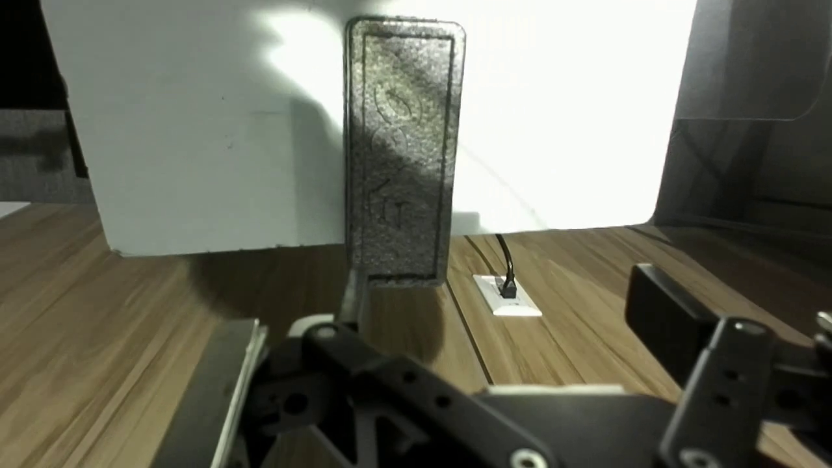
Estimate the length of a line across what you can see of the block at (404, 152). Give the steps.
Physical size: about 5.2 cm
Opposite edges: (345, 149), (455, 156)
Size in the image = sqrt((455 - 345)^2 + (156 - 149)^2) = 110 px
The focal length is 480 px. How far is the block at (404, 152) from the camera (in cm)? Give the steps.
Depth = focal length * physical size / size in the image = 480 * 5.2 / 110 = 22.7 cm
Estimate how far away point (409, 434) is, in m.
0.08
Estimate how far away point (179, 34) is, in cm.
21.5
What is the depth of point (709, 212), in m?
1.30
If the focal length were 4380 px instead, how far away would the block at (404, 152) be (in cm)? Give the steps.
Depth = focal length * physical size / size in the image = 4380 * 5.2 / 110 = 207.1 cm
